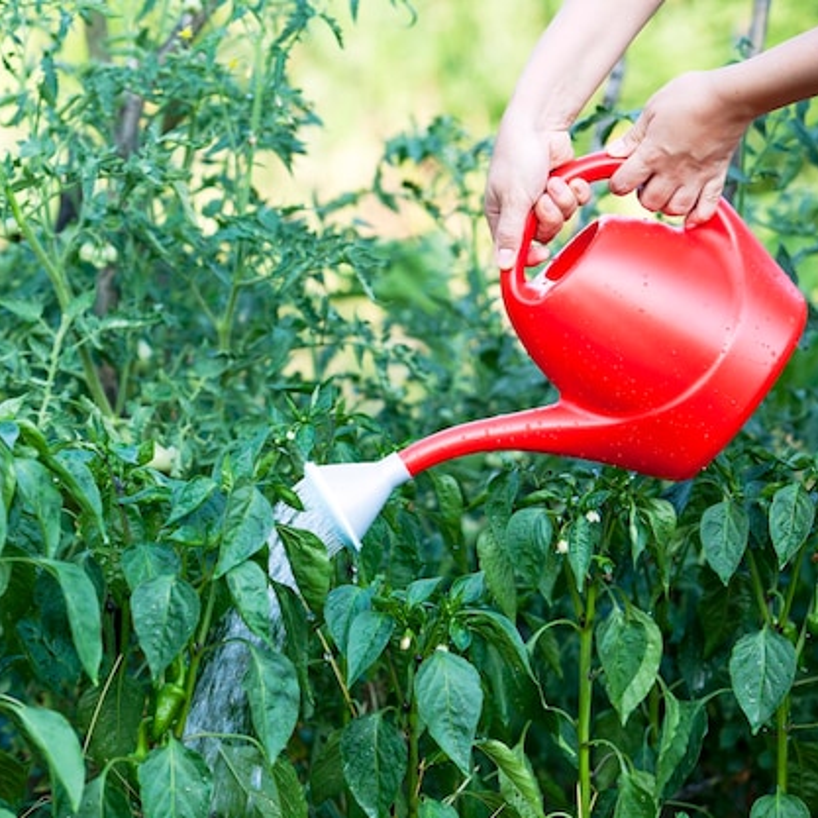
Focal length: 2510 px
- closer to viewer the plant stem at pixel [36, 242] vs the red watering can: The red watering can.
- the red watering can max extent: 0.48 metres.
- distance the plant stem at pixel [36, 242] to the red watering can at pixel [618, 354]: 0.69 metres.
